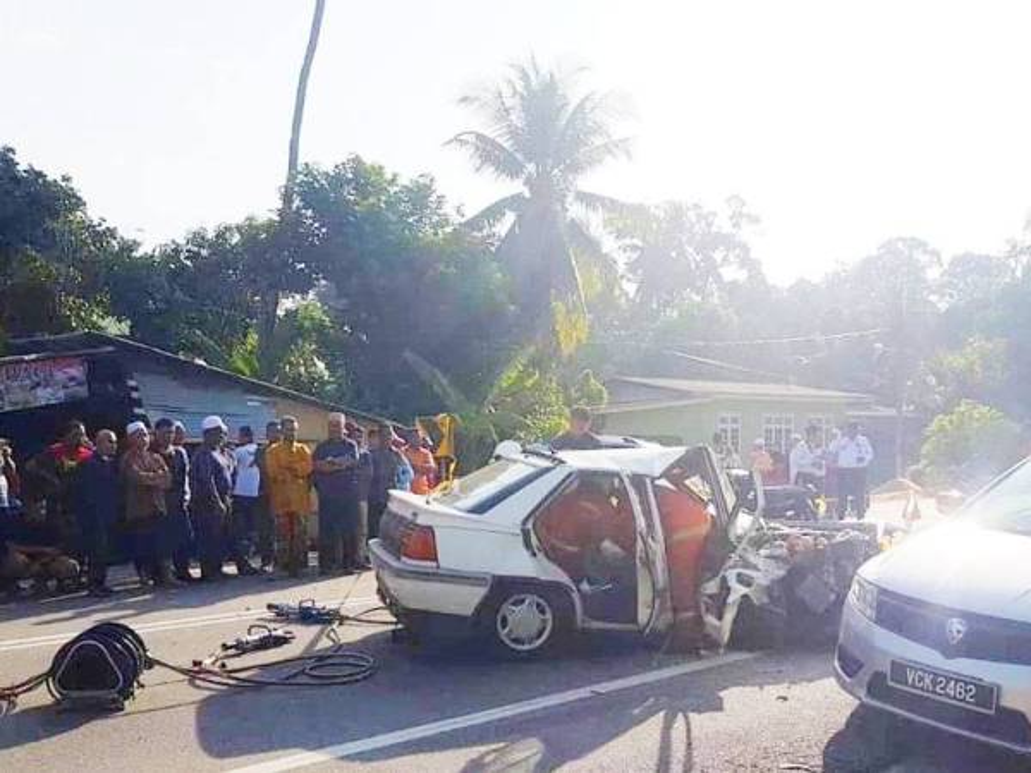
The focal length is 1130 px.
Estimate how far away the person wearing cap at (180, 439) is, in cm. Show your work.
Edge pixels: (179, 420), (180, 449)
True size ≈ 29.9 cm
Size in pixels = √((180 - 179)² + (449 - 420)²) = 29 px
Depth = focal length · true size / size in pixels = 1130 · 29.9 / 29 = 1165.1 cm
